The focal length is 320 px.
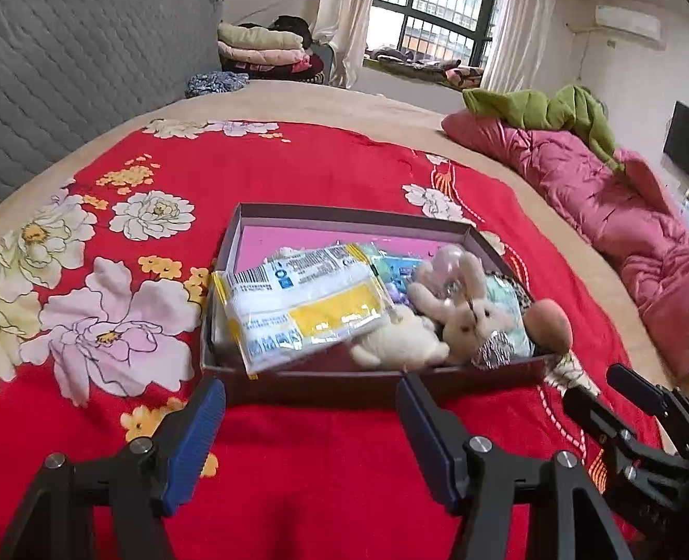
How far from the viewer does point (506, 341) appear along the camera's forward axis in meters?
0.194

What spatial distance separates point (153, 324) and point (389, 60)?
9.987ft

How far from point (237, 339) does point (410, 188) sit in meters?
0.439

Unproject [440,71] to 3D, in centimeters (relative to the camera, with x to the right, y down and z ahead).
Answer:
(94.1, -195.3, 243.1)

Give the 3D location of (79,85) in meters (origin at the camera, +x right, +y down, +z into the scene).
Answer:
(-0.576, -0.459, 0.426)

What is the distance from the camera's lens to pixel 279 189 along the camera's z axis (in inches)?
16.97

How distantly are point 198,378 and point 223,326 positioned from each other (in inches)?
1.73

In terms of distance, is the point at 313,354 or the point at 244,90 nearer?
the point at 313,354

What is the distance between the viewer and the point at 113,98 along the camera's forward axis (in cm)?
57.3

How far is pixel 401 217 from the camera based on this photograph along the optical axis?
39.0 cm

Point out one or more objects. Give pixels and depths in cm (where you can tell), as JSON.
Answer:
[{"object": "yellow-and-white plastic packet", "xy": [306, 306], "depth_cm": 19.8}, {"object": "pink quilt", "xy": [628, 224]}, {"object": "grey padded headboard", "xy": [31, 90]}, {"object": "cream plush rabbit", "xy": [464, 322], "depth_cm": 20.8}, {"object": "red blanket", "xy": [316, 174], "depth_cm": 48.7}, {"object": "green cloth", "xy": [549, 108], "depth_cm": 85.7}]

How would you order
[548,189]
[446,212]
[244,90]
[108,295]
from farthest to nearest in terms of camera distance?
1. [244,90]
2. [548,189]
3. [446,212]
4. [108,295]

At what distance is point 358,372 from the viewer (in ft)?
0.613

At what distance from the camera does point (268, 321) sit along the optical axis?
0.181m

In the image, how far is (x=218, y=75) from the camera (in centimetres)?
119.4

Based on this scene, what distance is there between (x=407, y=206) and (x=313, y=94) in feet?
3.483

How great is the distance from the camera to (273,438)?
175mm

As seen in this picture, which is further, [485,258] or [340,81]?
[340,81]
